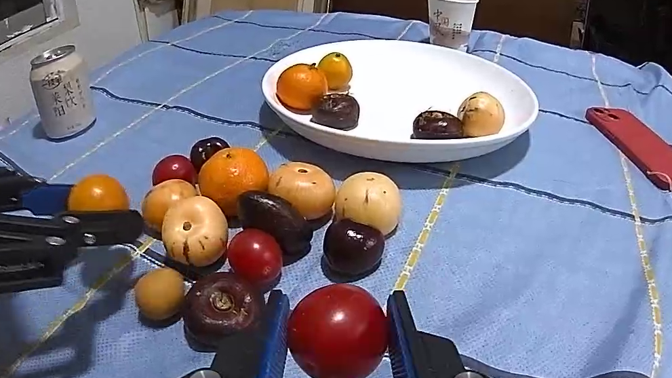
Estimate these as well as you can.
**depth from camera for the red tomato**
10.5 cm.

**I'm wondering whether the red tomato is less wide than 6 cm.**
Yes.

**How much is the distance from the red tomato at (x=338, y=334) to the paper cup at (x=450, y=19)?**
51.3 cm.

**depth of the red phone**
34.2 cm.

